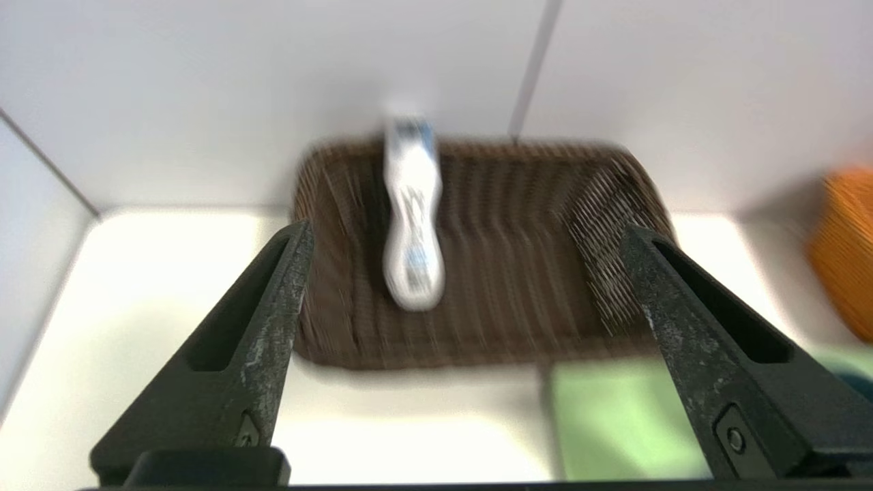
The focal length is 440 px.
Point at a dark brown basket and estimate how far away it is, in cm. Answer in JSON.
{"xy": [541, 202], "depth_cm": 44.1}
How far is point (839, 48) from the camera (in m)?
0.340
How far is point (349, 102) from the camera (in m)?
0.359
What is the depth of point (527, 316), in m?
0.412
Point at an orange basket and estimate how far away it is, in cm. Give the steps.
Location: (841, 244)
Opposite edges: (840, 172), (840, 315)
Span in pixels = 315 − 172 = 143 px
Real span ≈ 14.6 cm
Distance = focal length × real span ÷ span in pixels = 440 × 14.6 ÷ 143 = 44.9 cm
